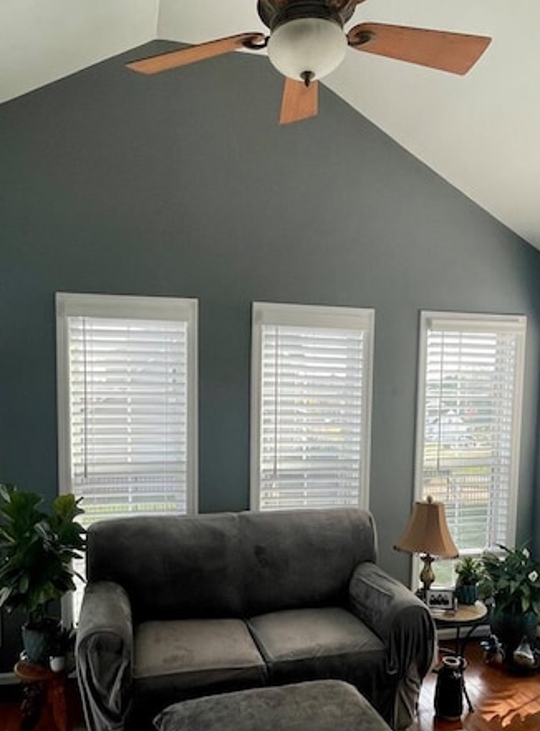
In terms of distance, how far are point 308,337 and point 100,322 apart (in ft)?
4.26

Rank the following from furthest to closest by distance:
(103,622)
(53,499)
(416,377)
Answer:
(416,377), (53,499), (103,622)

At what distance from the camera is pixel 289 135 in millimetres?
3895

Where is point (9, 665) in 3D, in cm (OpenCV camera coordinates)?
(-155, 179, 331)

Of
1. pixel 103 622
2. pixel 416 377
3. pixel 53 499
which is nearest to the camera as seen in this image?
pixel 103 622

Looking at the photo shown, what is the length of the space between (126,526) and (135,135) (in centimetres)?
226

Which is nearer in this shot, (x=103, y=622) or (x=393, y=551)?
(x=103, y=622)

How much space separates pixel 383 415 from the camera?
13.2 ft

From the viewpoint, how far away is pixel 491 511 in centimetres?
422

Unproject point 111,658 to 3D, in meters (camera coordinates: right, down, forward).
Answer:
(-0.68, 1.28, 2.42)

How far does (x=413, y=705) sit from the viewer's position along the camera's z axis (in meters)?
2.84

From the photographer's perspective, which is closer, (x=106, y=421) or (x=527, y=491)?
(x=106, y=421)

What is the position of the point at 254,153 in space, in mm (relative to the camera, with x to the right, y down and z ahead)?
(-100, -1258, 3844)

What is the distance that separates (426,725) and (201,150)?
3.50 meters

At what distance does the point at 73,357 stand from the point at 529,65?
2760 mm

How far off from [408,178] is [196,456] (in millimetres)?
2289

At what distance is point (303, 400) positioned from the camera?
3.85 m

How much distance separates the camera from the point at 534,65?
117 inches

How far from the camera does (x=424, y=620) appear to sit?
9.28 ft

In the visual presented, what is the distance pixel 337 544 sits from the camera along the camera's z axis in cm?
342

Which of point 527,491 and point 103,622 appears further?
point 527,491

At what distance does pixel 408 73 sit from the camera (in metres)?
3.44

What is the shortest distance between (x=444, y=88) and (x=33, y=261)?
244 centimetres
